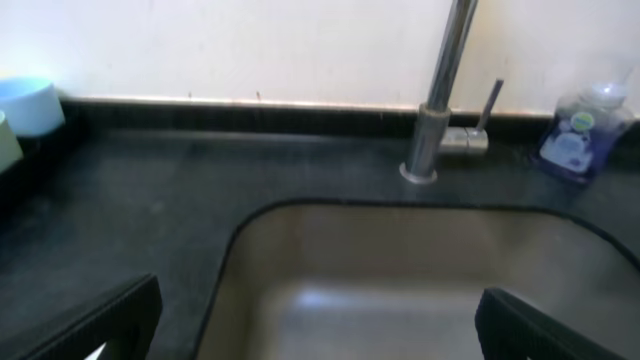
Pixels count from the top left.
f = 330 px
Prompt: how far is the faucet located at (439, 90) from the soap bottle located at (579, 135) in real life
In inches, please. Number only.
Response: 8.1

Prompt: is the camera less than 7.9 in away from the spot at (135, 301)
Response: yes

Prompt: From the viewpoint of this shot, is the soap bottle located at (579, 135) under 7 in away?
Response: no

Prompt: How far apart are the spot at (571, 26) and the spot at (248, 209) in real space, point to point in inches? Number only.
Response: 18.9

